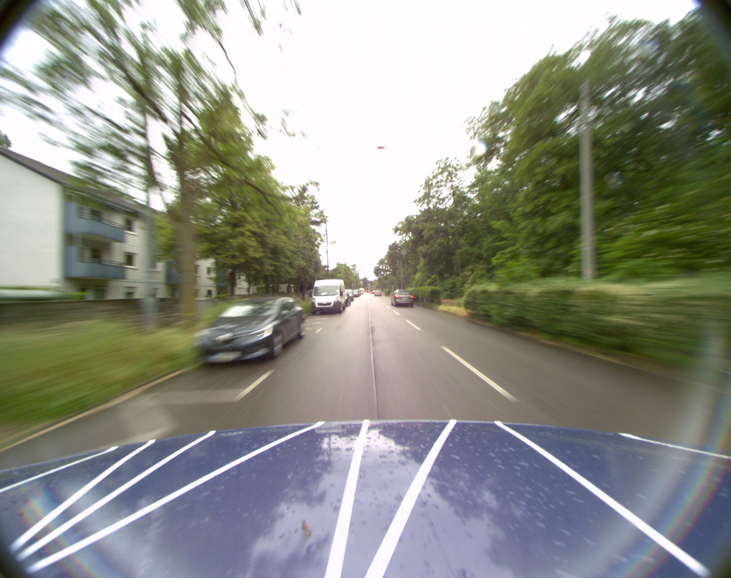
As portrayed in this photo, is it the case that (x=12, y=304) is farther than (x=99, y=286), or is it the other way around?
(x=99, y=286)

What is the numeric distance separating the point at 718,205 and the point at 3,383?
1809 centimetres

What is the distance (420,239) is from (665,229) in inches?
1193

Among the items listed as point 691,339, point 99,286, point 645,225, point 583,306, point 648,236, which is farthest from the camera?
point 99,286

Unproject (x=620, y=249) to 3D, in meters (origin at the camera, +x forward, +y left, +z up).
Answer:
(10.83, -10.71, 1.79)

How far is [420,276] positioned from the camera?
5527 centimetres

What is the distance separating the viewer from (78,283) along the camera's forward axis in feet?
55.2

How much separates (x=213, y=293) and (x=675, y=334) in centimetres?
3601

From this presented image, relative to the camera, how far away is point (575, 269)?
13.0m

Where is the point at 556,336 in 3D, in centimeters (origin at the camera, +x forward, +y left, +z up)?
(731, -541, -126)

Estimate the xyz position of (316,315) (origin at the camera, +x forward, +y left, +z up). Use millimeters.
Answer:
(18029, 3566, -1654)

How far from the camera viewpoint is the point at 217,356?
524 cm

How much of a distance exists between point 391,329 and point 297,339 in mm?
3946

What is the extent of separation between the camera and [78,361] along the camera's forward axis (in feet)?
14.2

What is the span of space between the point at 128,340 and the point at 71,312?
13.7 ft

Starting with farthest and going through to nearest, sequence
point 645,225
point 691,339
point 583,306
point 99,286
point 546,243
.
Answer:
point 99,286 → point 546,243 → point 645,225 → point 583,306 → point 691,339

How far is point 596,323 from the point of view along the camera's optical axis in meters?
5.66

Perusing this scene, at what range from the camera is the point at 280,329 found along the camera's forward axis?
6458 millimetres

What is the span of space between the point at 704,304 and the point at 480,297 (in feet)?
24.8

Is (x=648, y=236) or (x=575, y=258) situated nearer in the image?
(x=648, y=236)

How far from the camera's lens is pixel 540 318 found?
296 inches

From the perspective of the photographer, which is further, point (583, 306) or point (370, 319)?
point (370, 319)

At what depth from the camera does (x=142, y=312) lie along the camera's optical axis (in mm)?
9039
